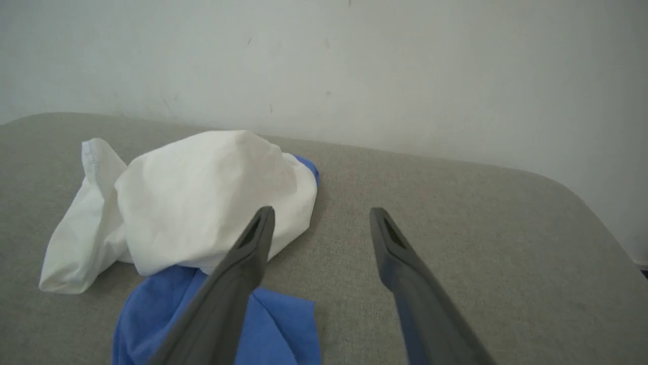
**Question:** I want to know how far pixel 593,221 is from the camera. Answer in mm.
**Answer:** 328 mm

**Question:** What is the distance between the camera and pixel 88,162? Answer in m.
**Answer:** 0.199 m

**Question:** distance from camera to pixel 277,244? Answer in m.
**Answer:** 0.232 m

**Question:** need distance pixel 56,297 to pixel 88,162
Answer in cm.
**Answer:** 12.0 cm

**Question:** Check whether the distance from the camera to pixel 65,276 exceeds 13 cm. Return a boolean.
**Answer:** True

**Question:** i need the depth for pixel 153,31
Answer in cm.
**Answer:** 47.9 cm

